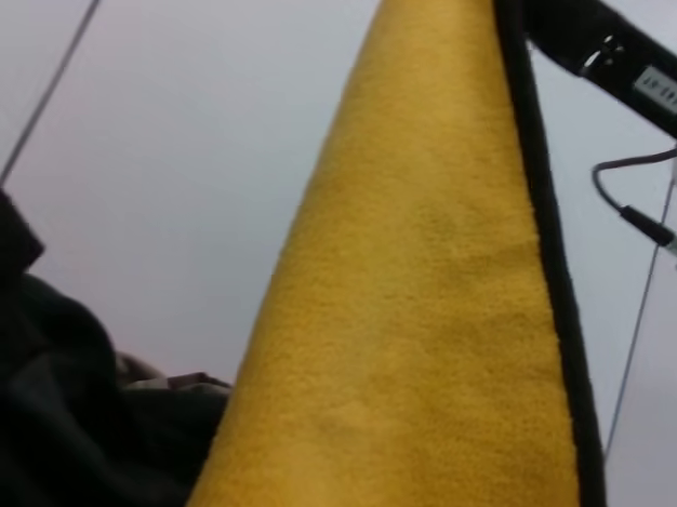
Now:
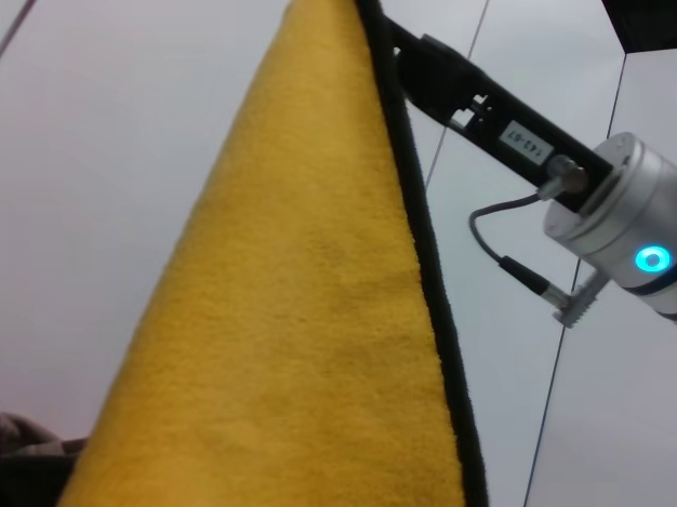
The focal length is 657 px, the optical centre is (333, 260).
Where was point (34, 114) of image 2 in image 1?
[129, 67]
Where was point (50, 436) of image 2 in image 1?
[156, 373]
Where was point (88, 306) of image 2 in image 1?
[183, 253]
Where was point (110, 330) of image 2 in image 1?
[204, 276]
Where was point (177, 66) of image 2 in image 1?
[260, 16]
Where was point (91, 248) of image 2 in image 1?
[185, 197]
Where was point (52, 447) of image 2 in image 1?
[159, 382]
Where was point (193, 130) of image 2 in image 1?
[276, 80]
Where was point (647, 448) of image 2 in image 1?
out of view
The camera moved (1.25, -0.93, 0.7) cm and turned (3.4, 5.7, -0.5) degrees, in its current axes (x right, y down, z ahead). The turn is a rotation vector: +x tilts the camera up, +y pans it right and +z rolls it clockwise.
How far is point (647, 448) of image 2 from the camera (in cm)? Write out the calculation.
Same point in image 1: out of view, so can't triangulate
Depth by eye ≈ 83.8 cm
